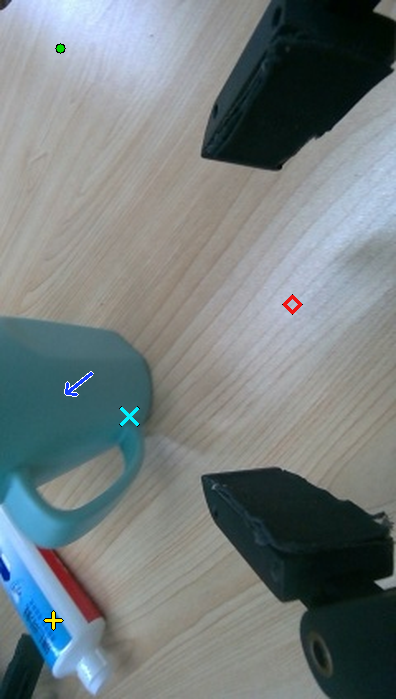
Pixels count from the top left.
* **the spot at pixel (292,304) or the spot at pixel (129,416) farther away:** the spot at pixel (129,416)
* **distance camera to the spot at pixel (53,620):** 22.6 cm
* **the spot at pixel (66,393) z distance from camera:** 15.5 cm
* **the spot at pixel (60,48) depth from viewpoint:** 24.0 cm
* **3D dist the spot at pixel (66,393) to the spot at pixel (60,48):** 24.1 cm
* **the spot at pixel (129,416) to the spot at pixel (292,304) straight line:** 10.3 cm
